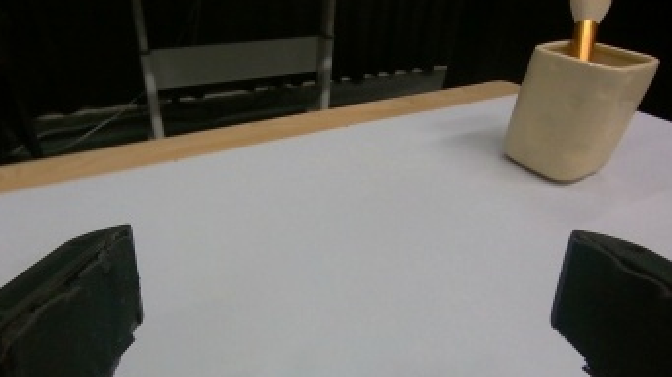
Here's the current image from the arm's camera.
How much is the width of the cup? Answer in cm. Reply in plain English. Answer: Roughly 10.1 cm.
From this vantage point, how far off is the cup? Answer in cm. Reply in plain English. Answer: It's 36.6 cm away.
